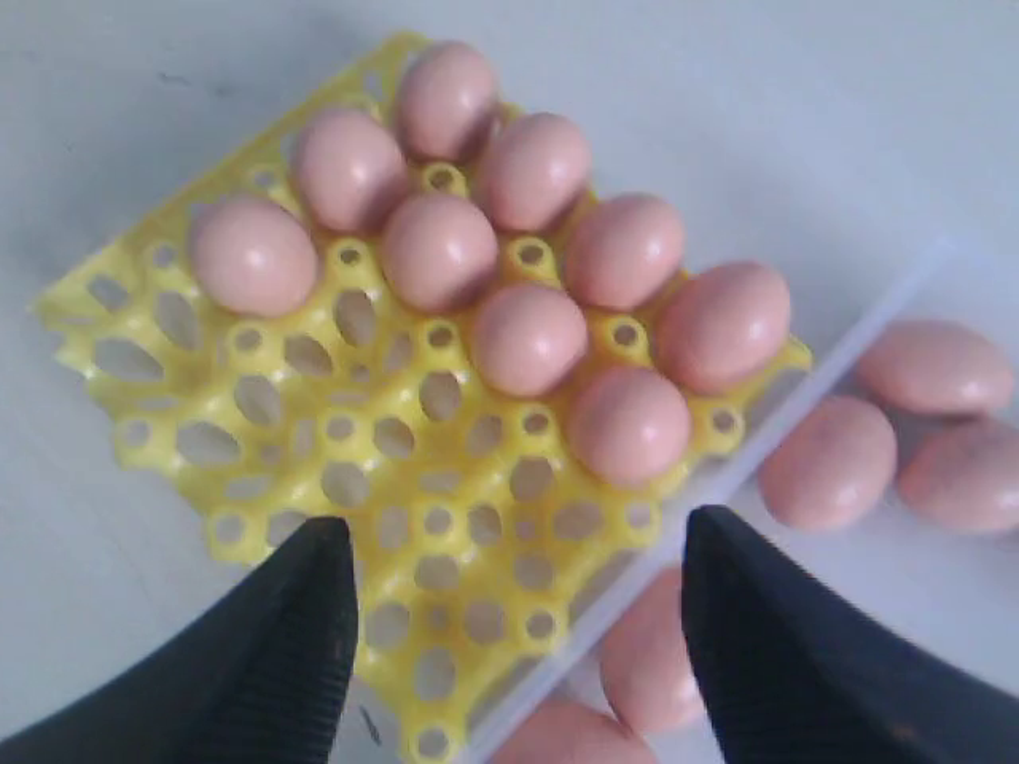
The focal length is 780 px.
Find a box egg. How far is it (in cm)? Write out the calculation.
Position in the image: (828, 462)
Edge pixels: (779, 521), (884, 416)
Span in pixels = √((884 - 779)² + (521 - 416)²) = 148 px
Actual span ≈ 5.4 cm
Distance from the camera = focal length · actual span / span in pixels = 780 · 5.4 / 148 = 28.5 cm
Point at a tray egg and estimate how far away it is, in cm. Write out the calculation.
Position in the image: (526, 338)
Edge pixels: (487, 382), (564, 295)
Span in pixels = √((564 - 487)² + (382 - 295)²) = 116 px
Actual span ≈ 4.0 cm
Distance from the camera = focal length · actual span / span in pixels = 780 · 4.0 / 116 = 26.9 cm
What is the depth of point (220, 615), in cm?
8.8
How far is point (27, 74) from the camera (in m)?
0.368
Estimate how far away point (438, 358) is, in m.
0.276
